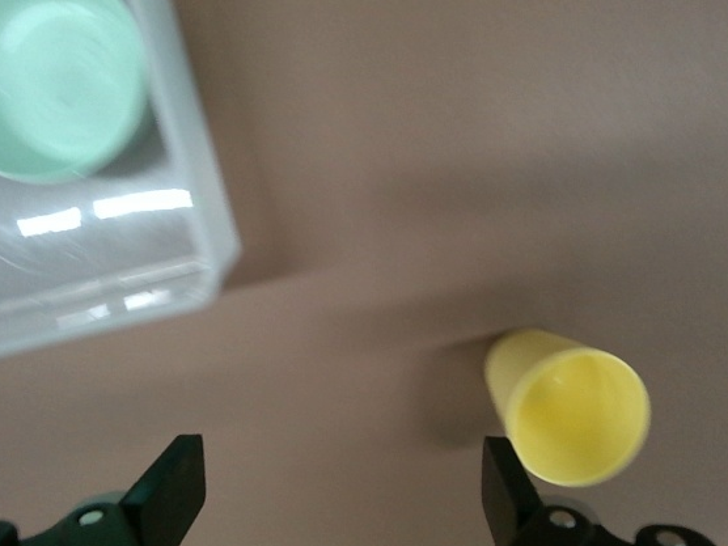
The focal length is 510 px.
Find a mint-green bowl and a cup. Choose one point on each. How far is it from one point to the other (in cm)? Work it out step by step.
Mint-green bowl: pixel (49, 79), depth ≈ 30.3 cm
Cup: pixel (572, 403), depth ≈ 32.6 cm
Difference in the image plane ≈ 38.1 cm
Depth difference = 32.6 − 30.3 = 2.3 cm
Straight-line distance = √(difference in the image plane² + depth difference²) = √(38.1² + 2.3²) = 38.2 cm
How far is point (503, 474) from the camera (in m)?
0.13
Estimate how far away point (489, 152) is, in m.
0.32
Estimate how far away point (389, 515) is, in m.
0.36
